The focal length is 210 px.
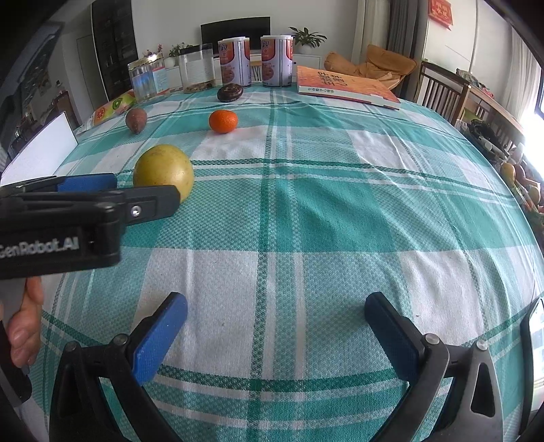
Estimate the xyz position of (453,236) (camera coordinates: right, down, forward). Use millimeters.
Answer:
(157, 2, 135)

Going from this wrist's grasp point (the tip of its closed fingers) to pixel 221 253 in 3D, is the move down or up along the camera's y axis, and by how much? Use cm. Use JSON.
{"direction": "up", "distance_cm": 2.4}

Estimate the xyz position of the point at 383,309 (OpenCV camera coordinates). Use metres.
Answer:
(0.052, 0.036, 0.086)

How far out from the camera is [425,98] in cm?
130.6

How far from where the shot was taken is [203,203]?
0.156 meters

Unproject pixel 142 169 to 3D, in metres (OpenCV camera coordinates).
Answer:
(-0.096, -0.047, 0.125)

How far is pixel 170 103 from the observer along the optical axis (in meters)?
0.332

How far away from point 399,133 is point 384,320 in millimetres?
273

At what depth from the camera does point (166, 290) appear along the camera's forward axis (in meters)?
0.113

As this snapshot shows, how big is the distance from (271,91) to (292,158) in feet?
0.798

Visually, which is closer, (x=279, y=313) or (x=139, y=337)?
(x=139, y=337)

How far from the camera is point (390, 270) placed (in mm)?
120

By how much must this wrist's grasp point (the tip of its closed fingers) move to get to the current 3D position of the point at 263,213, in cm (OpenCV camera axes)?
(-0.9, -5.1, 2.0)

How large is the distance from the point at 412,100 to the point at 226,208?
94.93 inches

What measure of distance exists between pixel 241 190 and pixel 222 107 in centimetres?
21.3

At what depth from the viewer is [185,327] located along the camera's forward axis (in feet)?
0.329

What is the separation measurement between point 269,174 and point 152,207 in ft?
0.359

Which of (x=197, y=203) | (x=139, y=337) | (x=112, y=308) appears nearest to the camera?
(x=139, y=337)

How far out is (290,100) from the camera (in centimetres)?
29.3

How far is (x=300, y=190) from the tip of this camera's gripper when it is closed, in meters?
0.081

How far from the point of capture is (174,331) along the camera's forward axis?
0.087 m

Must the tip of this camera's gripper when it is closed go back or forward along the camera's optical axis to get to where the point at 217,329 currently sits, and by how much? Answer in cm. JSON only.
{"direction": "back", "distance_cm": 2.8}

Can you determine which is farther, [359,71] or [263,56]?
[359,71]

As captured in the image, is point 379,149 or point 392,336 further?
point 379,149

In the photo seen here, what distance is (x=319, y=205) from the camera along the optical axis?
0.505 feet

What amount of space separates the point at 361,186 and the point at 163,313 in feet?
0.559

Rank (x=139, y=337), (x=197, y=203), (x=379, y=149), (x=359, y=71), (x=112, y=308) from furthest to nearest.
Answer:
(x=359, y=71) → (x=379, y=149) → (x=197, y=203) → (x=112, y=308) → (x=139, y=337)
